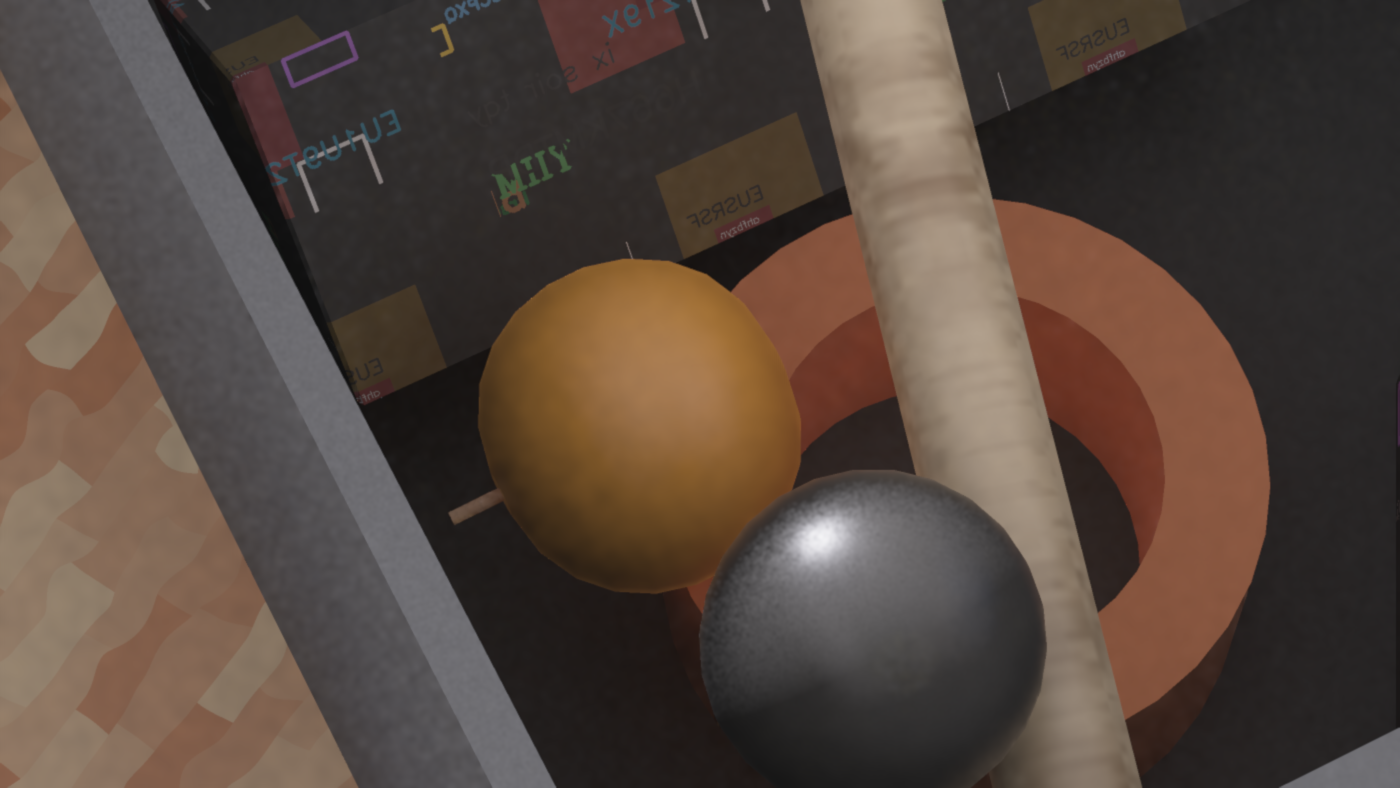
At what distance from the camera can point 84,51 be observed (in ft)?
2.23

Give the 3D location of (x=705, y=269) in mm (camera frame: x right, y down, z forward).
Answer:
(1, -26, 859)

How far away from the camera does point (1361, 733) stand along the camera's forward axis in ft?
2.68

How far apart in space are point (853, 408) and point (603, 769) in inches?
3.59

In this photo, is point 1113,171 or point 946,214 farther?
point 1113,171

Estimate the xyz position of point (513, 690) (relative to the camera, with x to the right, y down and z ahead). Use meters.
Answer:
(-0.037, 0.058, 0.821)

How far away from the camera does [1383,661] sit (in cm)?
82.4

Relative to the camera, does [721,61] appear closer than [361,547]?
No

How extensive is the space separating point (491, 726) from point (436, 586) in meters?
0.02

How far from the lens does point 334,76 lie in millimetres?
771

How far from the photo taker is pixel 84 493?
2.761ft

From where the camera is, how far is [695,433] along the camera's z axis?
73.0 cm

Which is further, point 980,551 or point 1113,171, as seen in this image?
point 1113,171

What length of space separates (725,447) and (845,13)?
7.9 cm

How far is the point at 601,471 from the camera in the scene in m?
0.73

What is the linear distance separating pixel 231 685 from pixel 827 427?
13.0 cm

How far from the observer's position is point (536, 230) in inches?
31.35
